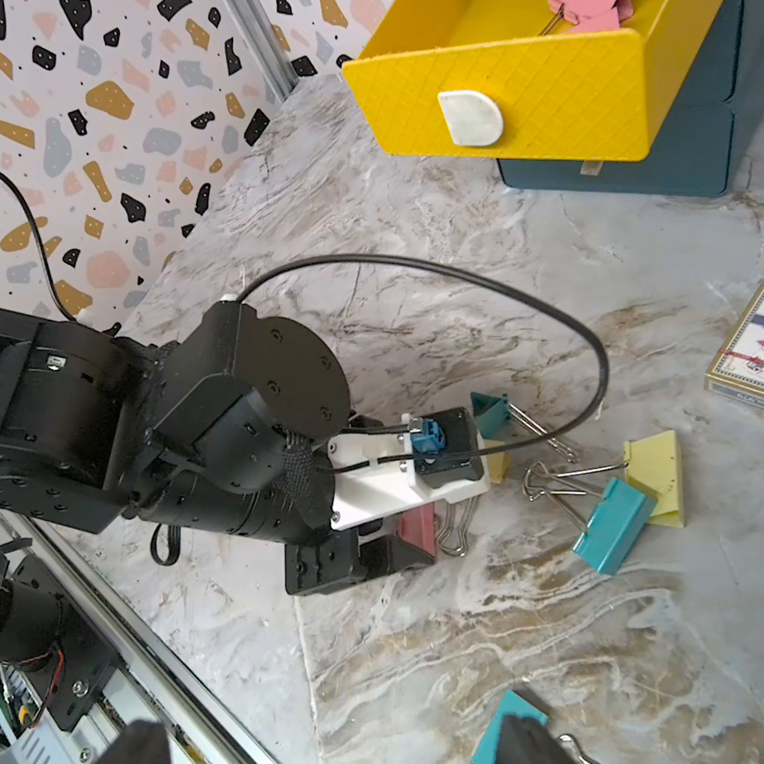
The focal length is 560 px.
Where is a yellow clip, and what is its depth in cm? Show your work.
Location: (652, 458)
Edges: (650, 436), (657, 524)
Apparent size = √((657 - 650)² + (524 - 436)²) = 88 px
Real size ≈ 5.3 cm
Depth = focal length · real size / apparent size = 560 · 5.3 / 88 = 33.7 cm
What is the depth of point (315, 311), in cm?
59.0
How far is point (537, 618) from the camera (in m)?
0.348
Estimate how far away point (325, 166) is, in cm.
71.6
